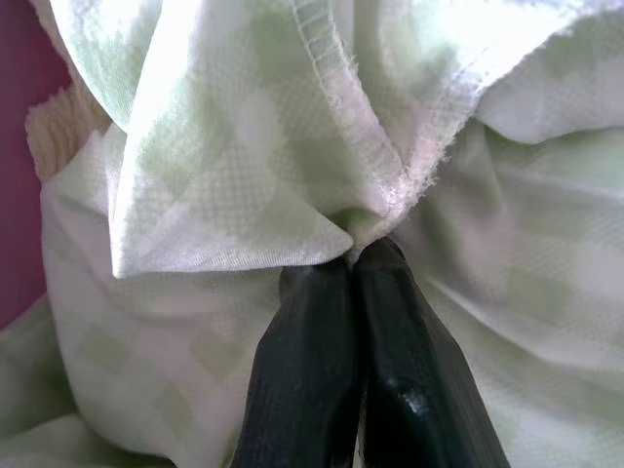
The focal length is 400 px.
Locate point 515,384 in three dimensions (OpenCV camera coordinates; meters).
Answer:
(0.046, 0.035, 0.089)

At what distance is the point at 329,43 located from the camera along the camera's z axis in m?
0.06

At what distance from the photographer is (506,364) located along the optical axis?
3.55 inches

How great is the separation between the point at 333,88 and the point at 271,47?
11 mm

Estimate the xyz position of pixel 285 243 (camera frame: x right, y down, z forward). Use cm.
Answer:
(-0.5, 0.3, 7.1)

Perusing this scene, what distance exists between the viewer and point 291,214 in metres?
0.07

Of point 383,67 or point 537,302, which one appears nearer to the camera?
point 383,67

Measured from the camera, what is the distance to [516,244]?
0.09 meters

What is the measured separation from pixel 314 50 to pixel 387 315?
44 mm

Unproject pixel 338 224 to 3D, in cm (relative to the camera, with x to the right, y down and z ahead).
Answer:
(0.5, -0.1, 7.5)

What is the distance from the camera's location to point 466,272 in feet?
0.29

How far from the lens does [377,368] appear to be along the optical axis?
0.06 meters

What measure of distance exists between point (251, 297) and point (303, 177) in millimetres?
40

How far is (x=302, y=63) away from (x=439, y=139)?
2.6 cm

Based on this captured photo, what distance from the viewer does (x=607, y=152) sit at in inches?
2.74

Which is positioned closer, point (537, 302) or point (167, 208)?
point (167, 208)

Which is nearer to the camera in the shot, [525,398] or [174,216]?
[174,216]

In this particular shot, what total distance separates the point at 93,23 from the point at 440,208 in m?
0.07

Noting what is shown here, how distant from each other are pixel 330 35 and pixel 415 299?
4.5 centimetres

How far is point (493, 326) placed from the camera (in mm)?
89

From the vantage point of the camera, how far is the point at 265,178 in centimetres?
6.6
